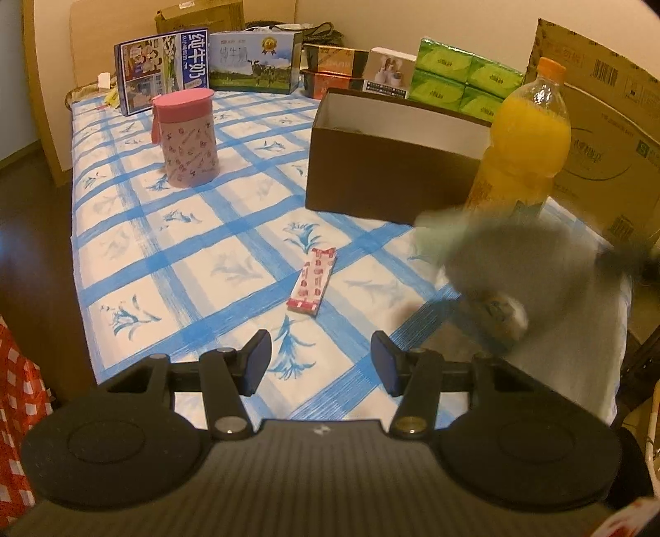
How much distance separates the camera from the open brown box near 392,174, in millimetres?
360 millimetres
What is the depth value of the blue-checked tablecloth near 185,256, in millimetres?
328 millimetres
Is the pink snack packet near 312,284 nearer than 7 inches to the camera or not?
no
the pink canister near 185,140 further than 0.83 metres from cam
no
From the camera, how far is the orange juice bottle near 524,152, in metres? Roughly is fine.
0.23 metres
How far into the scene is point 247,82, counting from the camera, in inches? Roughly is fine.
33 inches
